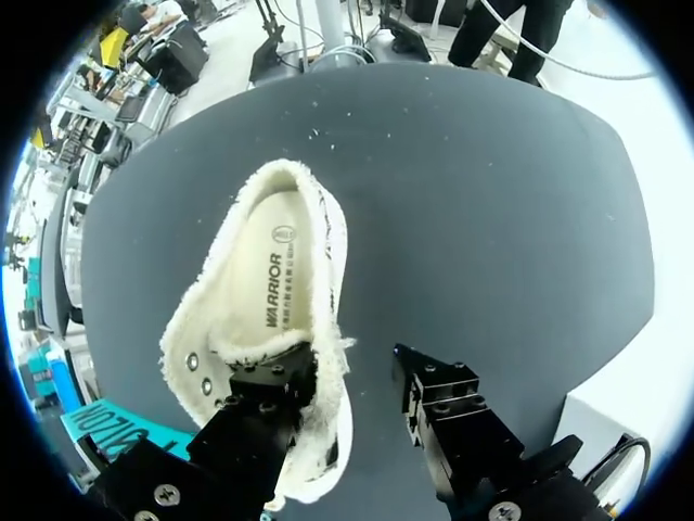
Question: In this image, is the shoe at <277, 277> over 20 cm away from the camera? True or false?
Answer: false

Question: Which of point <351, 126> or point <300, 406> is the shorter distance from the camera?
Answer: point <300, 406>

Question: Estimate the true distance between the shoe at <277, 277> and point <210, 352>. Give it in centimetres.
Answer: 6.1

